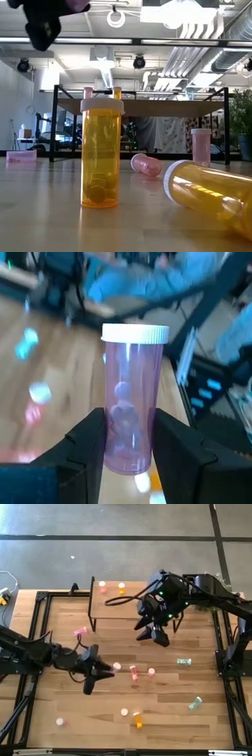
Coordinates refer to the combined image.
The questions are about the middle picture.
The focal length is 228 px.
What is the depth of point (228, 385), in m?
0.710
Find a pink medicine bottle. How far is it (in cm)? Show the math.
Pixel: (130, 402)
Endpoints: (128, 475), (135, 324)
Apparent span = √((135 − 128)² + (475 − 324)²) = 151 px
True span ≈ 6.3 cm
Depth = focal length × true span / apparent span = 228 × 6.3 / 151 = 9.5 cm
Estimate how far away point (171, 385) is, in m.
0.572
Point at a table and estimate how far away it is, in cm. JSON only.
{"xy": [63, 367], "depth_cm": 45.6}
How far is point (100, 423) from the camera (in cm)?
8.6
